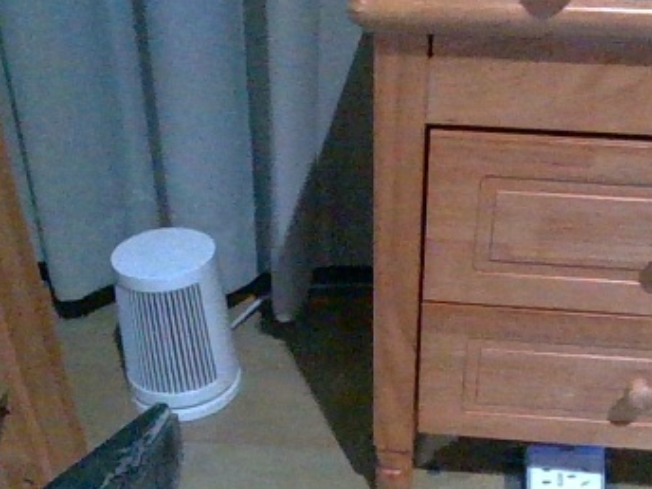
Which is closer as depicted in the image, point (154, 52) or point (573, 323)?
point (573, 323)

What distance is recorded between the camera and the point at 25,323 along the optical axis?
0.550m

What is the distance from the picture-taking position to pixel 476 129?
0.541 m

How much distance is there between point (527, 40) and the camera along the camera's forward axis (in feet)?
1.636

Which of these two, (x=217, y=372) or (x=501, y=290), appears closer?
(x=501, y=290)

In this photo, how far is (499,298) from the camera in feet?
1.971

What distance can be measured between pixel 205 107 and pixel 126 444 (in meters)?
0.802

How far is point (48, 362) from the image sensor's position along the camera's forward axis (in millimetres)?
579

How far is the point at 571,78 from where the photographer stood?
504 millimetres

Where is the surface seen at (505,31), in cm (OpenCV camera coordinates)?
(11.6, -13.8, 48.7)

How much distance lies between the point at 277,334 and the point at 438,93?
0.577m

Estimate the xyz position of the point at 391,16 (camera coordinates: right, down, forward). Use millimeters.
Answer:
(43, -148, 495)

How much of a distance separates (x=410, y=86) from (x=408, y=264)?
0.141 metres

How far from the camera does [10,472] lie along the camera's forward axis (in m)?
0.585

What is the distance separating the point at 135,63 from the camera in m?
0.894

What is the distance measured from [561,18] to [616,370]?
30.4 centimetres

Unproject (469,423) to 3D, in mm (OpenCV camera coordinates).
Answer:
(132, 165, 682)

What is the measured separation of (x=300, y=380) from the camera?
949mm

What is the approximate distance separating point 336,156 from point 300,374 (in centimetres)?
27.6

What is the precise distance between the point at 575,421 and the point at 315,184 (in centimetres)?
43.5

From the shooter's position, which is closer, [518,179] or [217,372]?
[518,179]
